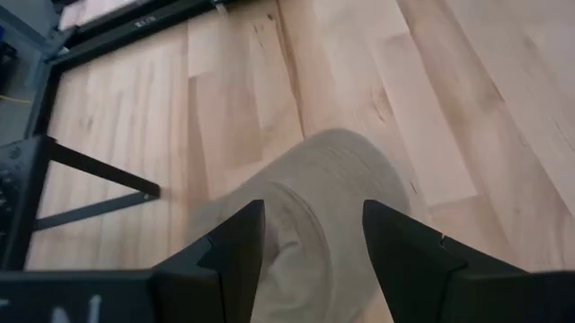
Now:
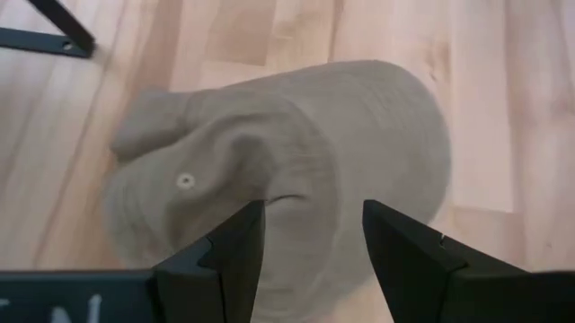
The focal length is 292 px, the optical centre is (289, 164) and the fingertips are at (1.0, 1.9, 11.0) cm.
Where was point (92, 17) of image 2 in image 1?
[153, 172]
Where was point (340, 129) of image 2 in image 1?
[311, 189]
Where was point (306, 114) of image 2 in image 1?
[287, 187]
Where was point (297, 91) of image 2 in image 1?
[280, 173]
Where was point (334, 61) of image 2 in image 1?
[307, 136]
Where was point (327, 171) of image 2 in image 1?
[307, 221]
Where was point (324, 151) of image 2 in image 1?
[302, 209]
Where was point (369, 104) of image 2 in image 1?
[327, 165]
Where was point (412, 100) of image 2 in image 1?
[356, 151]
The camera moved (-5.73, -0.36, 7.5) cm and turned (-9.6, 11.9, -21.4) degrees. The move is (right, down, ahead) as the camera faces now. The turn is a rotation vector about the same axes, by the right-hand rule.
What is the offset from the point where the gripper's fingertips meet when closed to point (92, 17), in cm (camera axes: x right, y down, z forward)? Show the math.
Same point in image 1: (153, 172)
Lens distortion: small
With the camera's turn undone = (153, 172) rotated by (9.6, -11.9, 21.4) degrees = (84, 50)
Shift in y = 50 - 17 = 33 px
Pixels from centre = 50 - 164 = -114 px
Depth = (focal length · move down - pixels from centre · move ahead) / shift = (292 · (-0.36) - (-114) · 7.5) / 33 = (-105.12 - (-855)) / 33 = 749.88 / 33 = 22.7 cm
Right of the camera ≈ -15.5 cm
Down from the camera ≈ -11.6 cm
Offset = (right, down, depth) - fingertips = (-15.5, -11.6, 22.7) - (1.0, 1.9, 11.0) = (-16.5, -13.5, 11.7) cm
Between the fingers? no
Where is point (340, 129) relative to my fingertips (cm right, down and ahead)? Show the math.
Same point in image 1: (311, 189)
Lens distortion: small
With the camera's turn undone = (311, 189) rotated by (9.6, -11.9, 21.4) degrees = (250, 136)
Shift in x = 250 - 340 = -90 px
Pixels from centre = 250 - 289 = -39 px
Depth = (focal length · move right - pixels from centre · move ahead) / shift = (292 · (-5.73) - (-39) · 7.5) / (-90) = (-1673.16 - (-292.5)) / (-90) = -1380.66 / (-90) = 15.3 cm
Right of the camera = (x - centre x) · depth / focal length = (340 - 289) · 15.3 / 292 = 2.7 cm
Down from the camera = (y - centre y) · depth / focal length = (129 - 164) · 15.3 / 292 = -1.8 cm
Offset = (right, down, depth) - fingertips = (2.7, -1.8, 15.3) - (1.0, 1.9, 11.0) = (1.7, -3.7, 4.3) cm
Between the fingers? no
